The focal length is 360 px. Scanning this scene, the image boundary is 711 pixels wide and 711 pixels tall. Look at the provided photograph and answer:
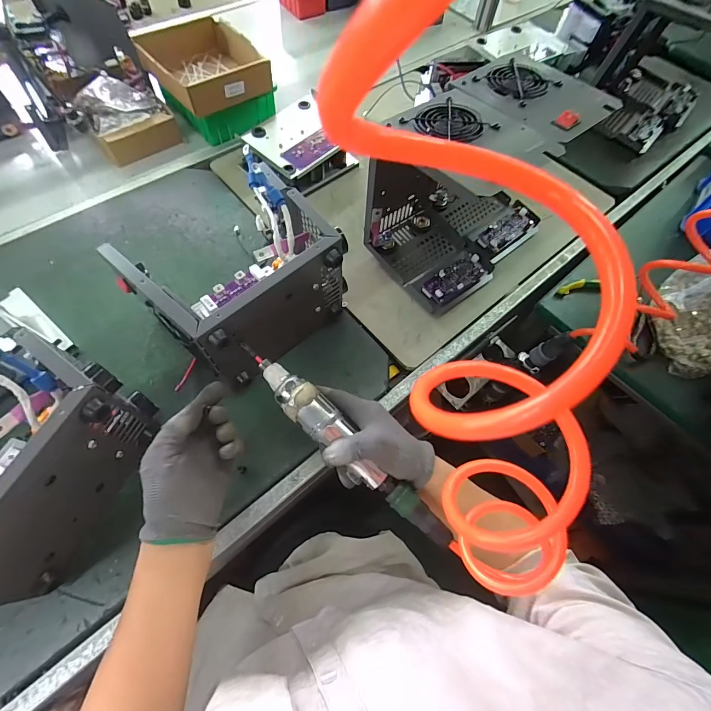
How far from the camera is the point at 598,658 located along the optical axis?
0.760 ft

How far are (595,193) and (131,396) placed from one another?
2.915 feet

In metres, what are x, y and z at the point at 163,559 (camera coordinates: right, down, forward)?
(-0.164, 0.174, 0.306)

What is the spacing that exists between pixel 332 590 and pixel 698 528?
2.496 feet

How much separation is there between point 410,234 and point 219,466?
0.498m

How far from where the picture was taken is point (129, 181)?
69.8 centimetres

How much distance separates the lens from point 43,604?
384 millimetres

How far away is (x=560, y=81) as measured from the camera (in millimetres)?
493

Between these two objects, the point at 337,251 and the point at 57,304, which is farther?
the point at 57,304

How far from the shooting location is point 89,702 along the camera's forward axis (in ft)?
0.926

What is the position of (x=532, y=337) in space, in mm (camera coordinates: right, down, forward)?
(331, -33, 672)

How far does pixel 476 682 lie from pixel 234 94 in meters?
0.882

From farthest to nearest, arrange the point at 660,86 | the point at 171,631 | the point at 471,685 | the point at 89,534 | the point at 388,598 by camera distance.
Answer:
1. the point at 660,86
2. the point at 89,534
3. the point at 388,598
4. the point at 171,631
5. the point at 471,685

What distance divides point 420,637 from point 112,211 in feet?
2.577

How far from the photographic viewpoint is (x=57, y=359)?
35.1 centimetres

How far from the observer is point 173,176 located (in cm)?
69.7

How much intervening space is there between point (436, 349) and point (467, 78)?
38.1 cm

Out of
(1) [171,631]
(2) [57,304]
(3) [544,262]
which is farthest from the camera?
(3) [544,262]

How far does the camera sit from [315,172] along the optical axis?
699 millimetres

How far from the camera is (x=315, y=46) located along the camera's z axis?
1.000 meters

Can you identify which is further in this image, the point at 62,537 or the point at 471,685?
the point at 62,537

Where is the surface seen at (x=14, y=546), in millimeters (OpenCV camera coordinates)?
(-312, 174, 328)

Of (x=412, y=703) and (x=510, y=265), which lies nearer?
(x=412, y=703)
